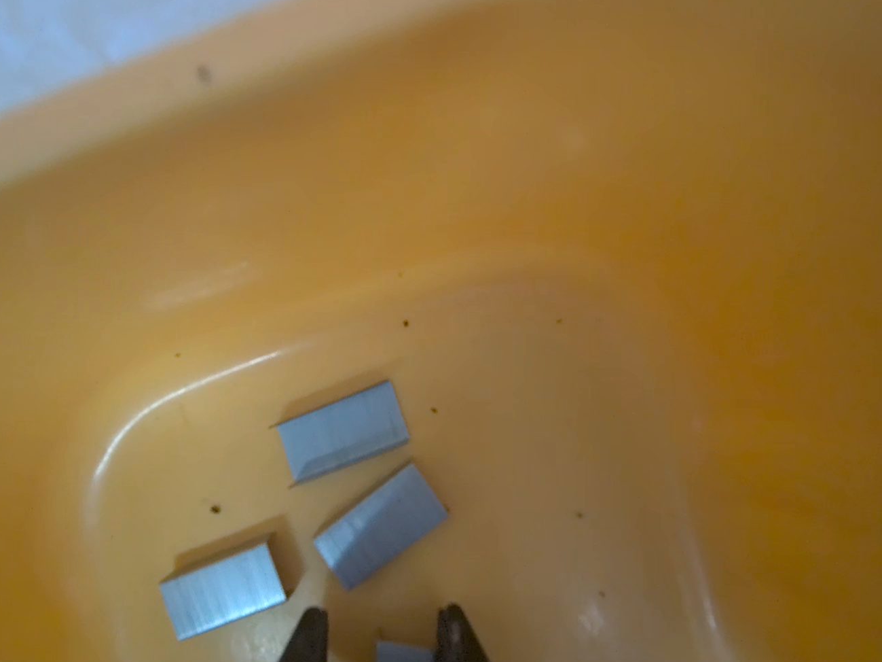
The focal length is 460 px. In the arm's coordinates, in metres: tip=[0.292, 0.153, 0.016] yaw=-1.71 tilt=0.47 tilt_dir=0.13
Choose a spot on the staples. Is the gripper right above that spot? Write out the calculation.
Staples: at (343, 433)
Where the gripper would land: (376, 623)
Offset right in the image ≈ -0.006 m
Offset up in the image ≈ 0.038 m
Image right, in the arm's axes = (cos(yaw), sin(yaw)) = (cos(-1.71), sin(-1.71)) = (-0.139, -0.990)
Image up, in the arm's axes = (-sin(yaw), cos(yaw)) = (0.990, -0.139)
Move = offset right × image right + offset up × image up = -0.006 × (-0.139, -0.990) + 0.038 × (0.990, -0.139) = (0.038, 0.001) m
Target = tip + move = (0.292, 0.153) + (0.038, 0.001) = (0.330, 0.154) m
Length of the move = √(0.038² + 0.001²) = 0.038 m
Lined up (within 0.02 m)? 0.038 ≥ 0.02, so no
